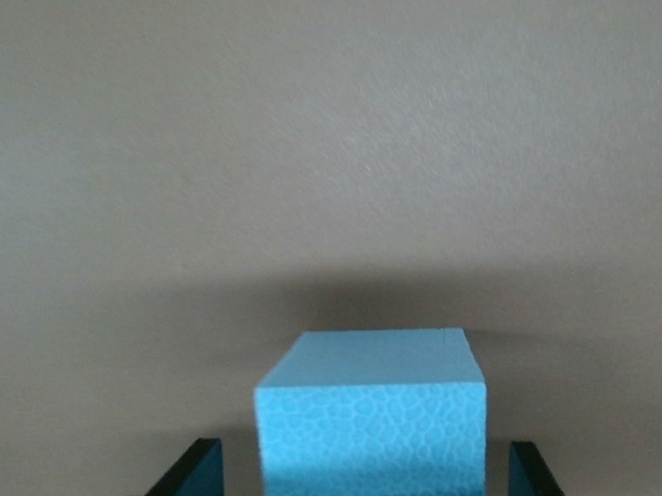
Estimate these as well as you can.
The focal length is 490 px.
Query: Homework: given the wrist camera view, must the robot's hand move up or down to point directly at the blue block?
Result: Up
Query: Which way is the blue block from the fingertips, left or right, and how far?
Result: Right by 0.2 inches
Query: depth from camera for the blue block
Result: About 4.6 inches
